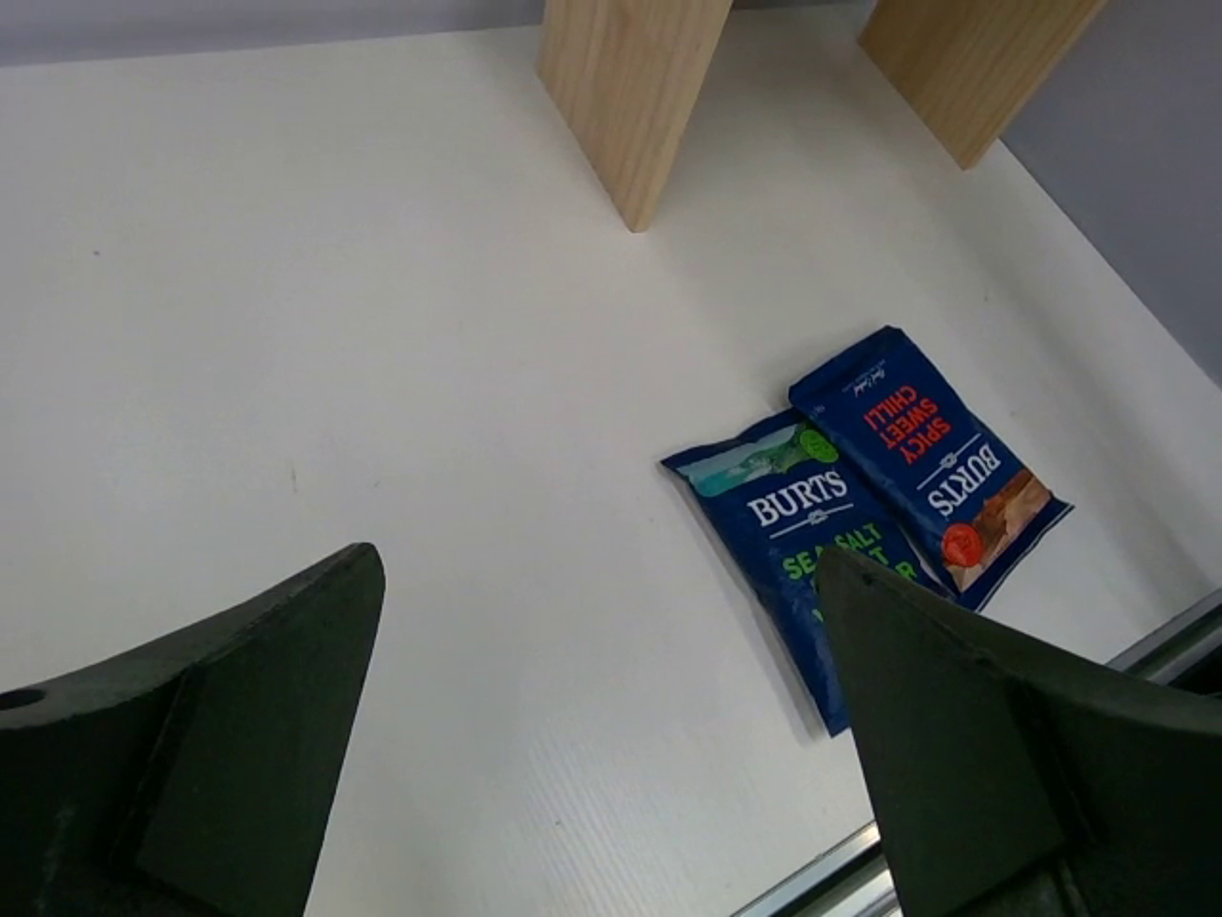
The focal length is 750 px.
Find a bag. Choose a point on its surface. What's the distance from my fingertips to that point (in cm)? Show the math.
Where the fingertips would meet: pixel (604, 562), depth ≈ 14.9 cm
Bag: pixel (974, 507), depth ≈ 51.4 cm
Ahead = object depth − fingertip depth = 51.4 − 14.9 = 36.5 cm
Right of the fingertips ≈ 25.3 cm
Down from the fingertips ≈ 1.0 cm
Distance = √(ahead² + right² + down²) = √(36.5² + 25.3² + 1.0²) = 44.4 cm
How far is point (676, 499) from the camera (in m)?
0.490
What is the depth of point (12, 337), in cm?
43.8
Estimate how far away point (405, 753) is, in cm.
38.4
